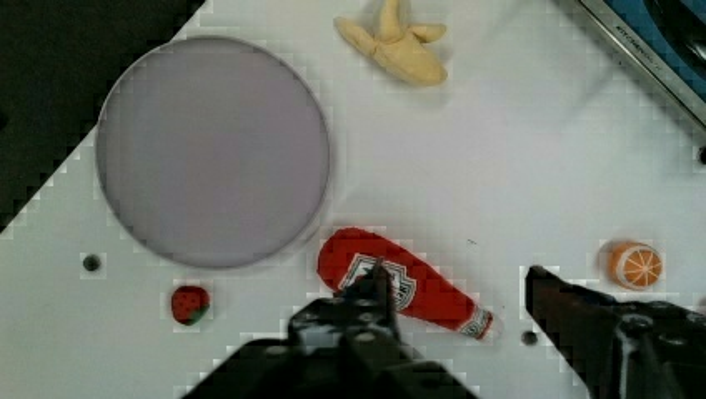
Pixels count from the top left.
Input: Does point [213, 296] lie beyond 40 cm of the camera? Return a boolean.
Output: True
Input: Distance, point [533, 75] to point [238, 110] in centimetres?
Output: 33.5
Input: What's the distance to point [238, 110] from the camera position in centimetres?
Output: 56.9
Input: Range to point [570, 100] in centimetres?
Output: 58.8
Input: distance point [387, 203] and point [570, 100]
Answer in centimetres.
Output: 24.0
Input: Is the camera more than 24 cm away from point [378, 115]? Return a boolean.
Output: True
Input: distance point [378, 115] and point [97, 223]
Answer in centimetres.
Output: 33.4
Input: how far away is point [387, 203] from the camera in this shot
Answer in centimetres.
Output: 58.3
